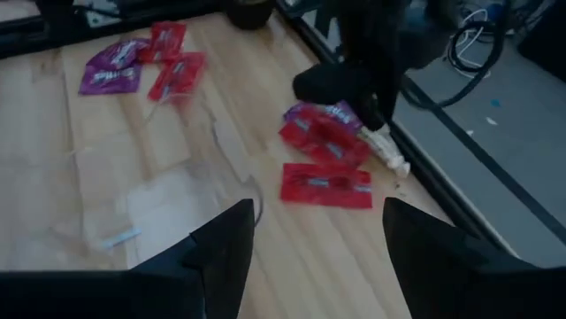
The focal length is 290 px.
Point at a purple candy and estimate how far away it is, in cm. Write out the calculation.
Location: (103, 82)
Endpoints: (83, 80), (139, 78)
Size in the image = √((139 − 83)² + (80 − 78)²) = 56 px
Actual size ≈ 8.5 cm
Depth = focal length × actual size / size in the image = 290 × 8.5 / 56 = 44.0 cm
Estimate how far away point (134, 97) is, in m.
0.430
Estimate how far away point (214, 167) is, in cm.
36.9
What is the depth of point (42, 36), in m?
0.473
